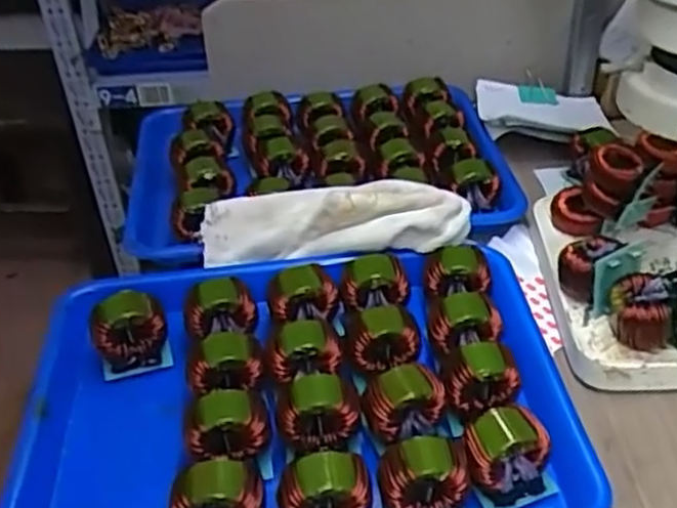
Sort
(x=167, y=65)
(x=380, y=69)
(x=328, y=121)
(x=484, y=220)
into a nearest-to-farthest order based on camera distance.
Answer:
(x=484, y=220), (x=328, y=121), (x=380, y=69), (x=167, y=65)

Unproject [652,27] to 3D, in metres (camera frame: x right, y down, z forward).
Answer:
(0.184, -0.133, 0.434)

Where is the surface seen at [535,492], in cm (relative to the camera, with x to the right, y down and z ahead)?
(11.2, 13.6, 42.7)

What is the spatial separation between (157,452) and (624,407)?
11.94 inches

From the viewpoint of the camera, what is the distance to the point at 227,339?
48.7cm

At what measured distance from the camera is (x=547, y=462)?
428mm

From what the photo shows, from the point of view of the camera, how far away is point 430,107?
740 millimetres

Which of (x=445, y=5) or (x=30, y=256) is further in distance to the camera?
(x=30, y=256)

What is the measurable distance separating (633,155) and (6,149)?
4.744 ft

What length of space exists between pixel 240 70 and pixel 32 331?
1248mm

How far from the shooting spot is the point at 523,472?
16.72 inches

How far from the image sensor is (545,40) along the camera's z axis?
2.647 ft

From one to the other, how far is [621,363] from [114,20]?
1.580 metres

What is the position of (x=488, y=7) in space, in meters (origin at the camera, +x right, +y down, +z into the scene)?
(0.152, -0.251, 0.763)

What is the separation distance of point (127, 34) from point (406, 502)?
1.577 metres

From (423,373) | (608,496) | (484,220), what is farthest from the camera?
(484,220)

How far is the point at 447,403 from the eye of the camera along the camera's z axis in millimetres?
460

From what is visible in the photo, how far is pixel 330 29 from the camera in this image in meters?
0.826

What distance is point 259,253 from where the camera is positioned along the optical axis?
1.910ft

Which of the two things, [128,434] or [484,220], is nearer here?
[128,434]

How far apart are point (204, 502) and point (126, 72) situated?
1.358m

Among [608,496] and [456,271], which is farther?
[456,271]

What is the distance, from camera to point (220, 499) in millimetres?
391
